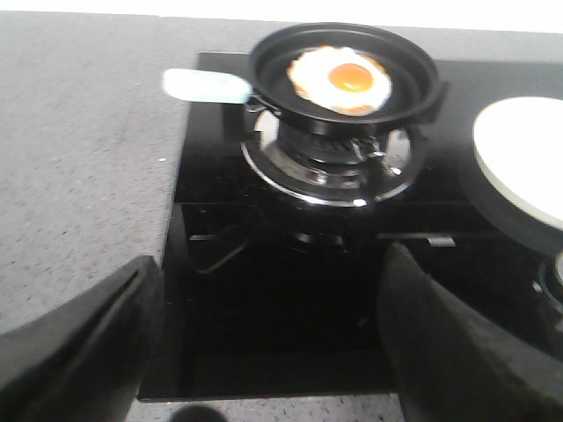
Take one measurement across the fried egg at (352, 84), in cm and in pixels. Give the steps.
True size: about 9.2 cm
Edges: (297, 59), (386, 100)
Apparent size = sqrt((386 - 297)^2 + (100 - 59)^2) = 98 px
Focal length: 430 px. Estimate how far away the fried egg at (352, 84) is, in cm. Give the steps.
Distance = focal length * true size / apparent size = 430 * 9.2 / 98 = 40.4 cm
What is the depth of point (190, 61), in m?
0.523
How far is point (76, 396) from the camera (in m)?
0.073
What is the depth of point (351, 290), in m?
0.315
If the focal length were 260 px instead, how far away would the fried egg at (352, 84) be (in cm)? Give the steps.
Distance = focal length * true size / apparent size = 260 * 9.2 / 98 = 24.4 cm
